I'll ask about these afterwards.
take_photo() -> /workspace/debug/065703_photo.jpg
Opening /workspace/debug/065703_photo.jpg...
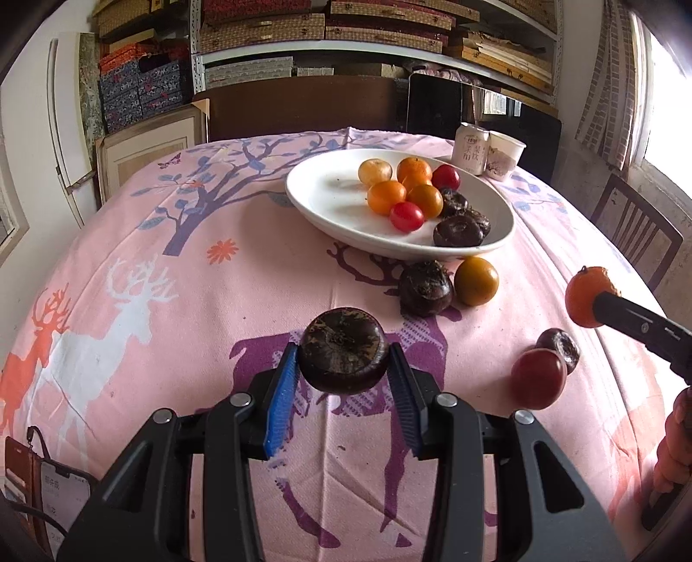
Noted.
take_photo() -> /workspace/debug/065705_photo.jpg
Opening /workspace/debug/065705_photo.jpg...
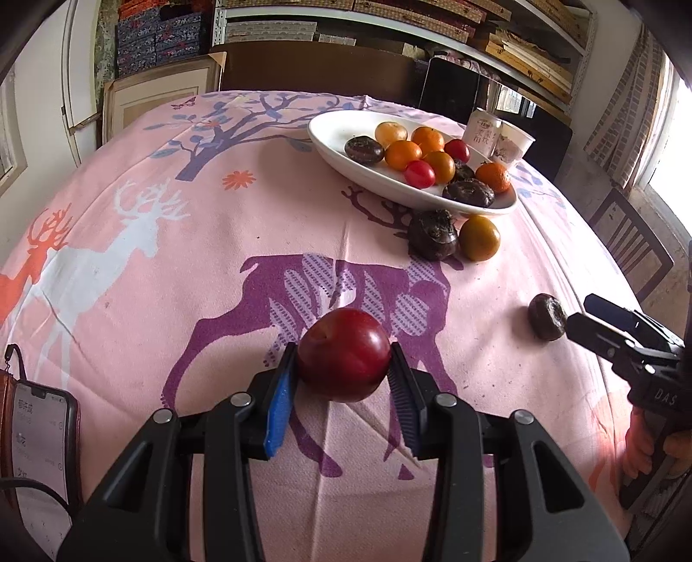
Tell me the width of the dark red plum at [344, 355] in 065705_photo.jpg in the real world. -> 0.04 metres
